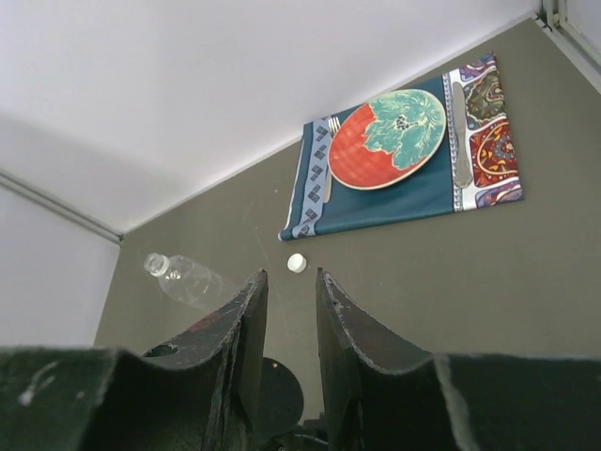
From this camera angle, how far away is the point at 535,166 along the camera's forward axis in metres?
0.50

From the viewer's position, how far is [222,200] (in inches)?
35.12

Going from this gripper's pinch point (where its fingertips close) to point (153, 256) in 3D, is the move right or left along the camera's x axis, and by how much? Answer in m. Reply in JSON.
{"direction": "left", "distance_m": 0.210}

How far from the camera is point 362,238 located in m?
0.60

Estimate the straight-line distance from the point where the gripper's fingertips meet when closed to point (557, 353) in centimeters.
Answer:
38.1

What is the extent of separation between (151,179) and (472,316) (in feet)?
2.71

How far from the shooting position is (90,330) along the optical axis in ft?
3.23

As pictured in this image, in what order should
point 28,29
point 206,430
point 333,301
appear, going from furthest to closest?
point 28,29 > point 333,301 > point 206,430

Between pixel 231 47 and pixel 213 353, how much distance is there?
73.8cm

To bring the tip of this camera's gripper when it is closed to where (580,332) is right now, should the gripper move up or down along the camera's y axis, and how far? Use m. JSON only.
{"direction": "down", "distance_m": 0.089}

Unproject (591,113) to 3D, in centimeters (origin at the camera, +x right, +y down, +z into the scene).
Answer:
(39.3, -15.6, 49.2)

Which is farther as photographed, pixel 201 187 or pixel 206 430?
pixel 201 187

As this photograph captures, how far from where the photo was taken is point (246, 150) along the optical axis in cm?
90.1

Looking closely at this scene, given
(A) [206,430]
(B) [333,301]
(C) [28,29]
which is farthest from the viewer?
(C) [28,29]

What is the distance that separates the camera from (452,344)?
44.8cm

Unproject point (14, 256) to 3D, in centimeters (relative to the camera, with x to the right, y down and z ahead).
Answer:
(-69.9, 6.9, 89.0)

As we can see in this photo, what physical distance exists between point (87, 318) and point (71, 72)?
62.8 cm

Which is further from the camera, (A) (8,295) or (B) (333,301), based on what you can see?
(A) (8,295)

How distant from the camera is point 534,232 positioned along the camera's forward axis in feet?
1.50

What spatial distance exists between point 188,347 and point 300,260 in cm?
56.0

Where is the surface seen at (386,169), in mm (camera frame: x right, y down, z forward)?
(146, -100, 626)

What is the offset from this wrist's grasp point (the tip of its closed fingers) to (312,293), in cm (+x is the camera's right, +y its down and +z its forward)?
(2.3, 8.6, 45.5)

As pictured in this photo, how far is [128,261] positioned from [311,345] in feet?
2.20

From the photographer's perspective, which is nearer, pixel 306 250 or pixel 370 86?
pixel 306 250

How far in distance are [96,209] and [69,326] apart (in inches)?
12.88

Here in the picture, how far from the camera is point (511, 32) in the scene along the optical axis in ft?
2.11

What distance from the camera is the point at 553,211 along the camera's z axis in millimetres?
457
